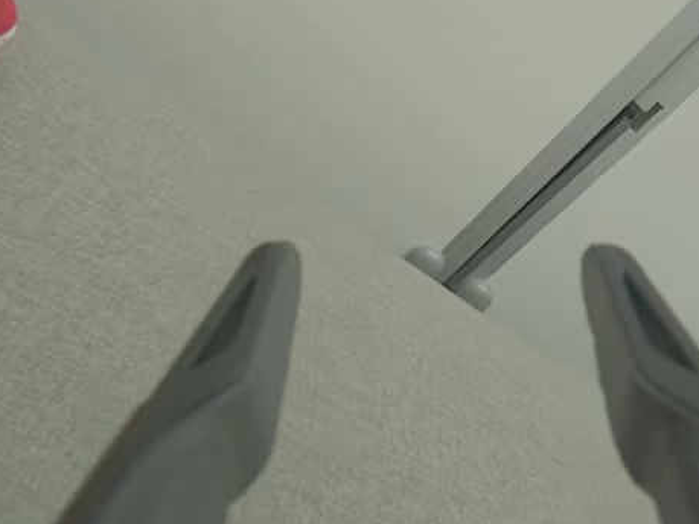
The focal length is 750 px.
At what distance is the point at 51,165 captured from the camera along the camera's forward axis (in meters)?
0.327

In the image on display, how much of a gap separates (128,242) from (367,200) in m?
0.453

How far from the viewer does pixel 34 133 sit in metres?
0.339

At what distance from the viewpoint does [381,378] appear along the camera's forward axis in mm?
359

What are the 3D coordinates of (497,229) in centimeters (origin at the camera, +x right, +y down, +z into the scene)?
(15.2, -3.3, 75.8)

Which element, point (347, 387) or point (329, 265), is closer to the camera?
point (347, 387)

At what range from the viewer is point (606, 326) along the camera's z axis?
0.089 m

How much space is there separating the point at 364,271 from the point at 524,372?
126 millimetres

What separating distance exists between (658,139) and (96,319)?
57.1 cm

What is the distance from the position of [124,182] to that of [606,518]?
297 millimetres

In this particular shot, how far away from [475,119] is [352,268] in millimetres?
330

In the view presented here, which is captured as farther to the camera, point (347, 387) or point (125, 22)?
point (125, 22)

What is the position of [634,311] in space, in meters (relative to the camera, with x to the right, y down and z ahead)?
(0.034, 0.006, 0.086)

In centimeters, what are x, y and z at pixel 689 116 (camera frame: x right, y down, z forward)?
(32.1, -13.8, 66.4)

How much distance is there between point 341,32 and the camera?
26.34 inches

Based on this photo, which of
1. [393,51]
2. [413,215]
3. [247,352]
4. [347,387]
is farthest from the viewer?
[413,215]

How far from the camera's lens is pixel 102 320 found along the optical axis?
285 mm

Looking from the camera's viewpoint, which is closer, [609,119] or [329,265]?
[329,265]

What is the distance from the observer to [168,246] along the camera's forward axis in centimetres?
33.5

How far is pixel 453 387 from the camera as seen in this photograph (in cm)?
39.0

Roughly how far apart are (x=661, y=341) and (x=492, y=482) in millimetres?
290

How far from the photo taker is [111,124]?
38.2cm

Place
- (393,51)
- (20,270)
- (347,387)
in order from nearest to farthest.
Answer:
(20,270) → (347,387) → (393,51)
